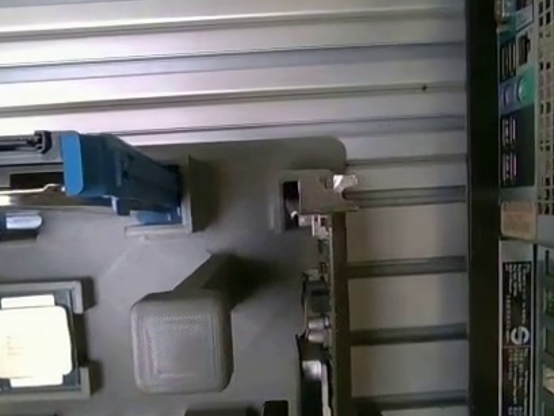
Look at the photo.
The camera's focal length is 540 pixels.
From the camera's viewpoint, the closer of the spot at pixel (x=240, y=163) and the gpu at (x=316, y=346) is the gpu at (x=316, y=346).
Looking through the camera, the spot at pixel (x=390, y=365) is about 11.8 inches away.
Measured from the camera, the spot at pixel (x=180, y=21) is 11.8 inches away.
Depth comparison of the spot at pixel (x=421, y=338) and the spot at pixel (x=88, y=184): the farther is the spot at pixel (x=421, y=338).
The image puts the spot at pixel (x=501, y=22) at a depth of 10.7 inches.
